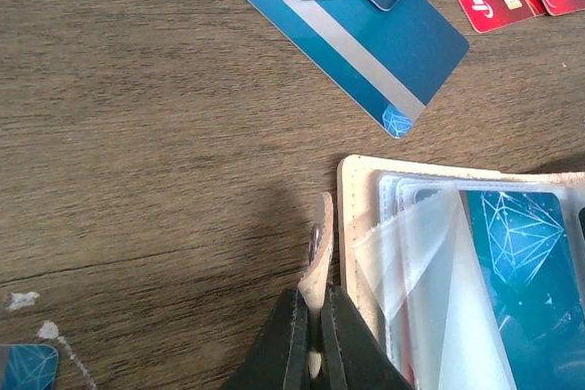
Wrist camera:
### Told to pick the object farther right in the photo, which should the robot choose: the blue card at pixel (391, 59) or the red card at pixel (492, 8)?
the red card

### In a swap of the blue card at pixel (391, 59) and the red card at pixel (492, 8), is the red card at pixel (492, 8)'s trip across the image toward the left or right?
left

